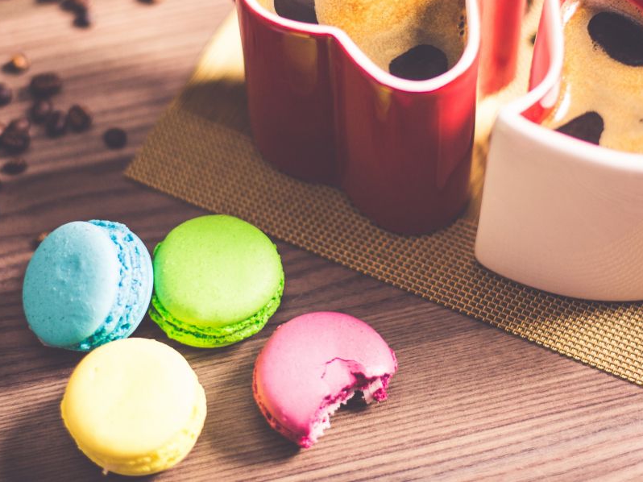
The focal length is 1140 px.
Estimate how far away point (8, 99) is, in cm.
43.5
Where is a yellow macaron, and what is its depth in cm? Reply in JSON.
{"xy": [134, 407], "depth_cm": 34.5}
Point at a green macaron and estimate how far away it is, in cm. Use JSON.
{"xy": [215, 281], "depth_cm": 36.8}
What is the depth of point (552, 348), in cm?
37.2
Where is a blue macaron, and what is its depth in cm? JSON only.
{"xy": [87, 284], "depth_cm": 36.1}
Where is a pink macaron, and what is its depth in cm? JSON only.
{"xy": [318, 372], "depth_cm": 35.2}
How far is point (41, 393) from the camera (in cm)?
37.0
